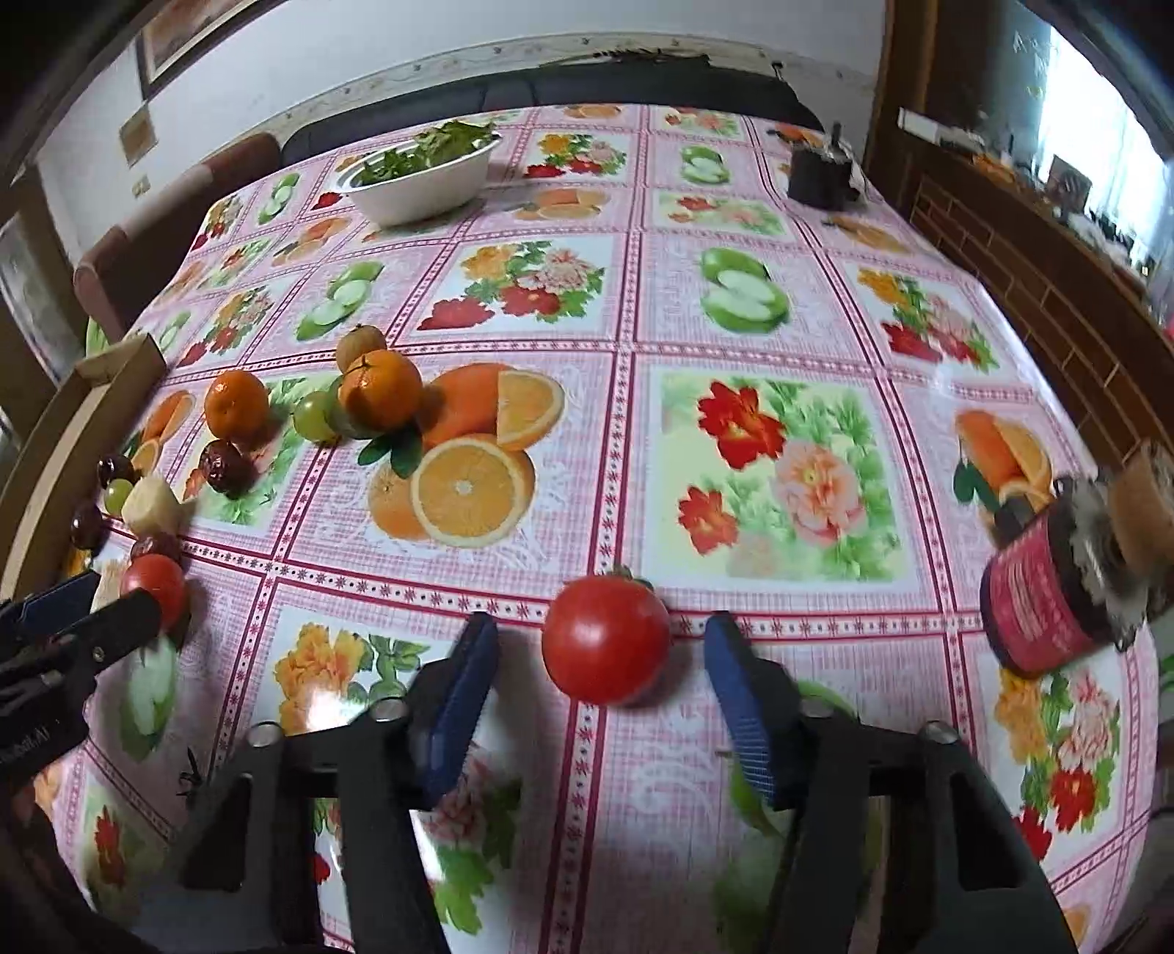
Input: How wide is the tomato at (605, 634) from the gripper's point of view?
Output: 33 mm.
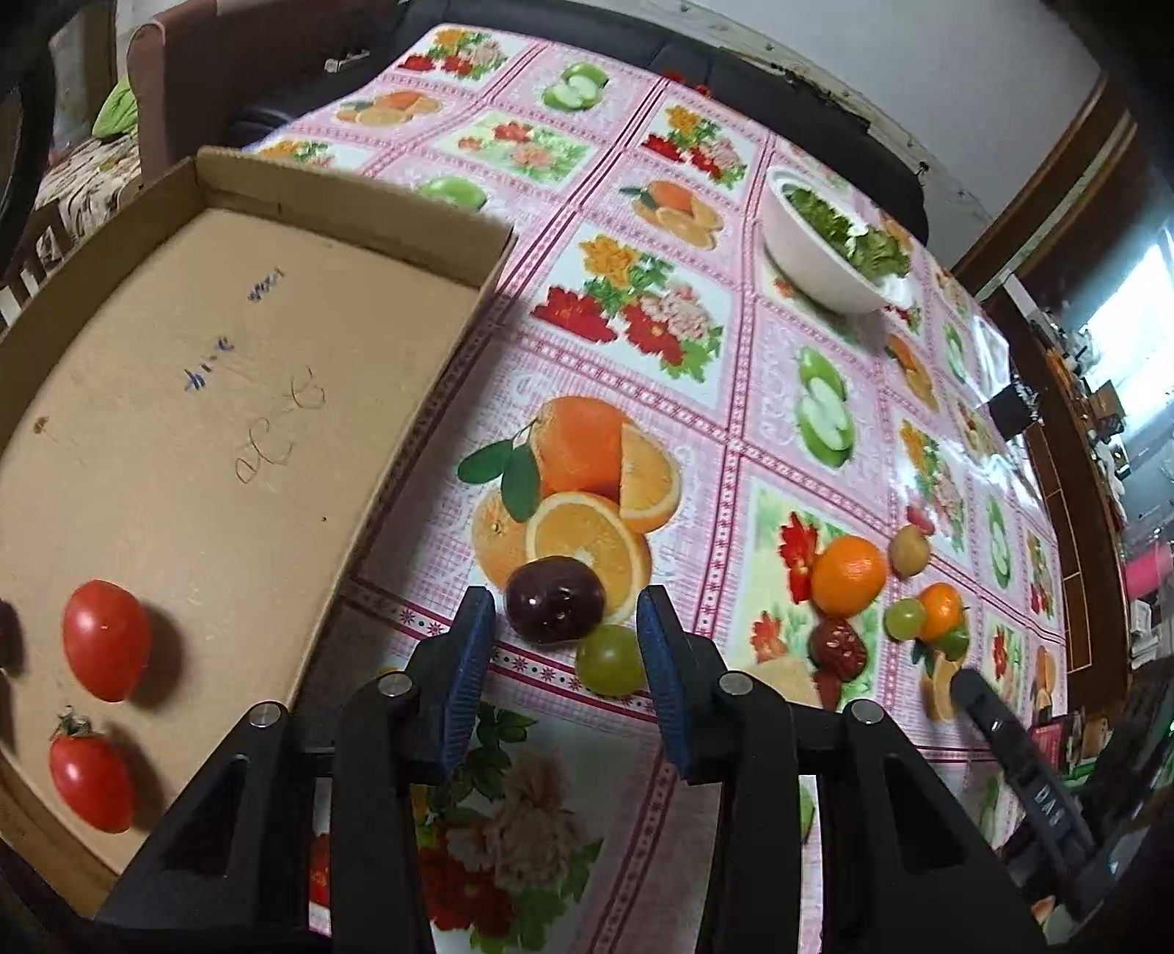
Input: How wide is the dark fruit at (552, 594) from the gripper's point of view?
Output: 29 mm.
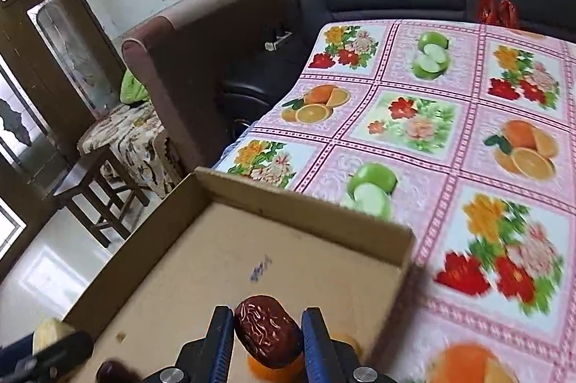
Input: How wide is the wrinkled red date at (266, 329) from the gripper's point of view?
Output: 22 mm.
